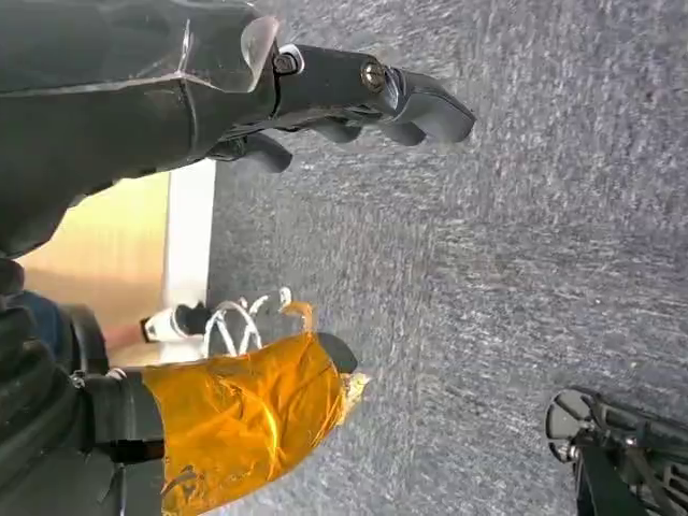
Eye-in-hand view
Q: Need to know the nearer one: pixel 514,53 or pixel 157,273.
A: Pixel 514,53 is nearer the lens.
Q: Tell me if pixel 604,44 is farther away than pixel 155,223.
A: no
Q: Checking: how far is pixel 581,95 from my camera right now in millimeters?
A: Somewhere near 497 mm.
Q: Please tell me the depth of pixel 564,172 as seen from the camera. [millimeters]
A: 510 mm from the camera.
